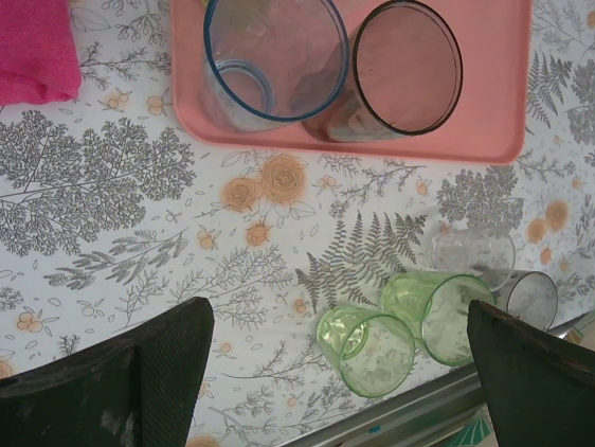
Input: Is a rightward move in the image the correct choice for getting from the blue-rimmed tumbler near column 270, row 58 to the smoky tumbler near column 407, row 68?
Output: Yes.
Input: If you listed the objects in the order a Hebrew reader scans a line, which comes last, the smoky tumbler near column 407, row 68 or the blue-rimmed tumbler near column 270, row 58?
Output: The blue-rimmed tumbler.
